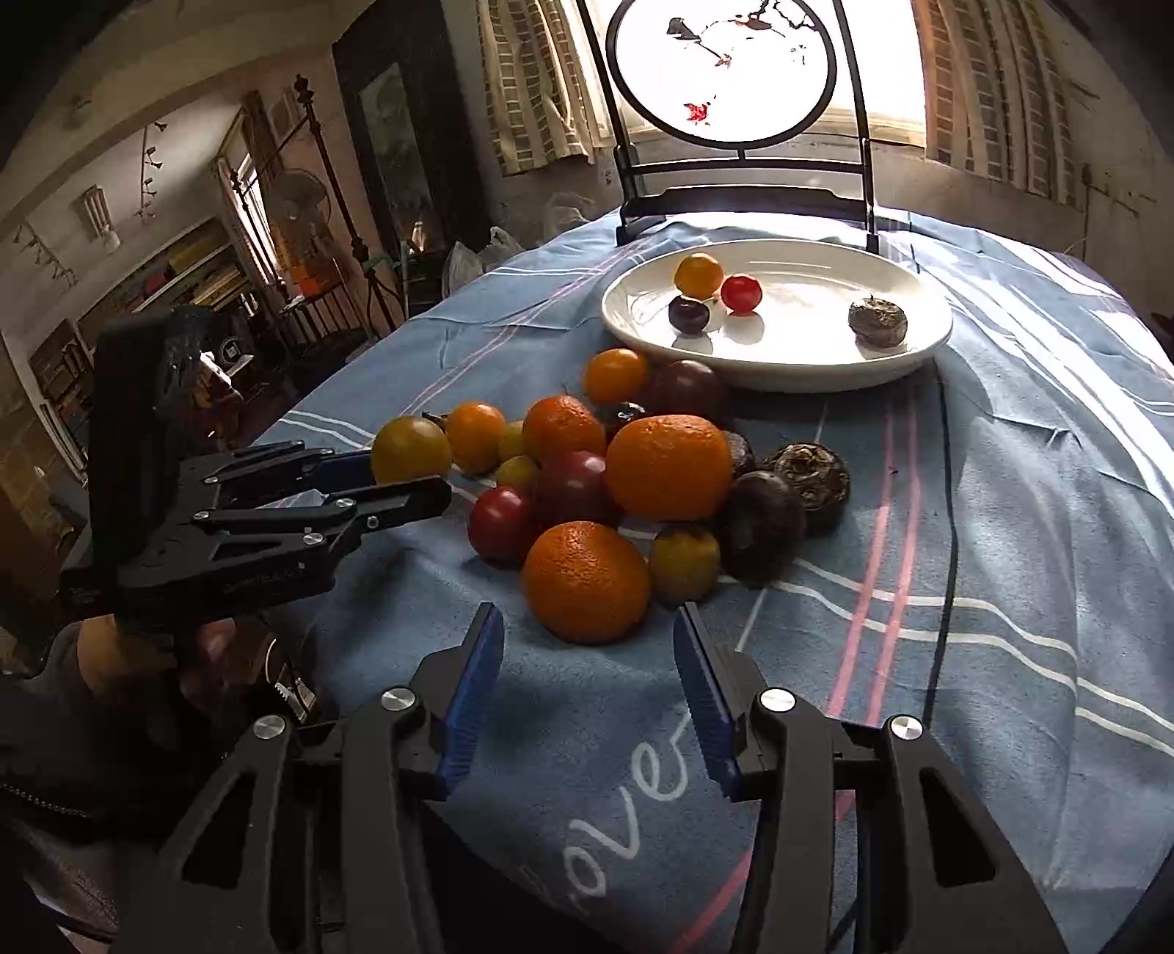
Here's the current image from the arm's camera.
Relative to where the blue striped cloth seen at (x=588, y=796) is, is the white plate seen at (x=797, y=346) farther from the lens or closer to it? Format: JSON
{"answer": "farther"}
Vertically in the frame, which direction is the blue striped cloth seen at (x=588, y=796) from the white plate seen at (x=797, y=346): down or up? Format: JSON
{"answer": "down"}
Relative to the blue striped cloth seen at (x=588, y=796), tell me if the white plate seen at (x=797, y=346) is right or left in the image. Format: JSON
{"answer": "right"}
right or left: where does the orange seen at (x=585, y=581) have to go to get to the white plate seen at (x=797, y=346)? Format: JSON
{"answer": "right"}
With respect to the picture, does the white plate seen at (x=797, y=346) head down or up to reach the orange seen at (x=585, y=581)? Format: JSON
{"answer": "down"}
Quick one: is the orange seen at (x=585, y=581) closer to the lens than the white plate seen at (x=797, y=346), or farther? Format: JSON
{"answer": "closer"}
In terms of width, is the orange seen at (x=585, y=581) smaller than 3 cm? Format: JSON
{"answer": false}
